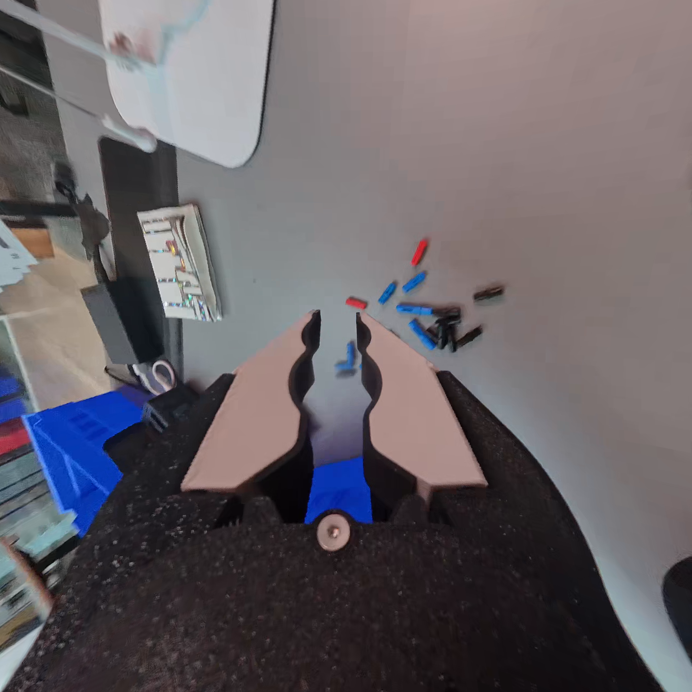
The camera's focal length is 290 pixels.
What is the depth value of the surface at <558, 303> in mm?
158
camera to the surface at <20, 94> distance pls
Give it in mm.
1483
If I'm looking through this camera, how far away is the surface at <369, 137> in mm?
173
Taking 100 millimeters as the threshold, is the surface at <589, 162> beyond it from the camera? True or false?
True.
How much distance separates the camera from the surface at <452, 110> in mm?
150
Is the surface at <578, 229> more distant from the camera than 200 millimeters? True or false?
False.
